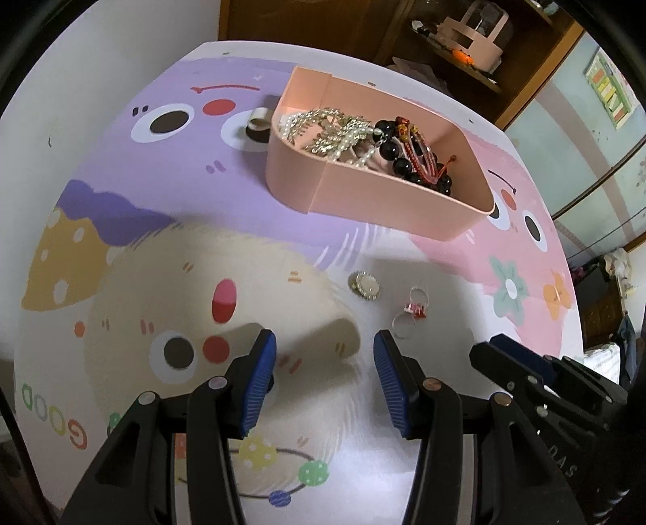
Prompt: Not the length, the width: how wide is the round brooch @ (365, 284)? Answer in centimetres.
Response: I'd say 2.2 cm.

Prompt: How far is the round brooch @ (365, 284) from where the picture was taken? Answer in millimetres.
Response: Approximately 154 mm.

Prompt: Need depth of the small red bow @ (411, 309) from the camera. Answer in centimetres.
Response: Maybe 15.3 cm.

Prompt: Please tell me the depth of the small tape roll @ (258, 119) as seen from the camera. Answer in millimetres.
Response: About 152 mm.

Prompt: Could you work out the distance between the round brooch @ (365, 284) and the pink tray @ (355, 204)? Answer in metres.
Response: The distance is about 0.052 m.

